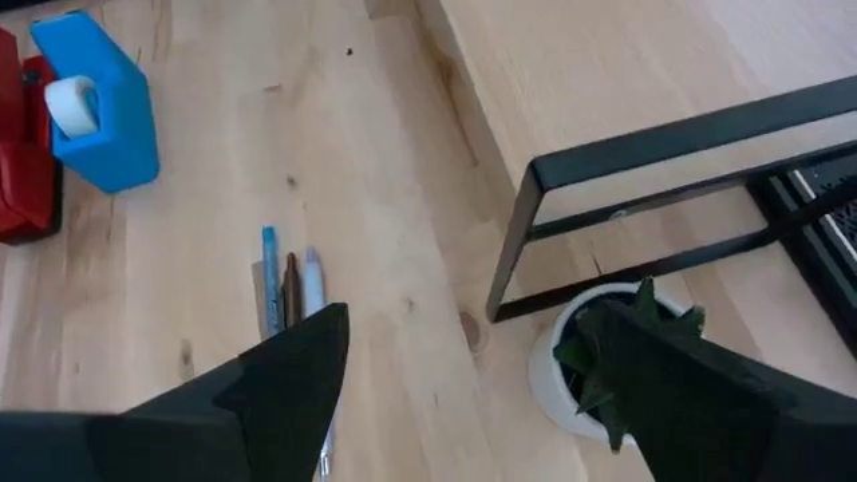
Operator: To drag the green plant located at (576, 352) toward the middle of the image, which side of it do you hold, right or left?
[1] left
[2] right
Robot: [1] left
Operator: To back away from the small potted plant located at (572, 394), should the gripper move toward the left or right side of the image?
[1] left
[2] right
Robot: [1] left
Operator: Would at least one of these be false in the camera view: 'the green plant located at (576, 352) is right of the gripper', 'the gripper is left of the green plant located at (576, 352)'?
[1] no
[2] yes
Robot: [1] no
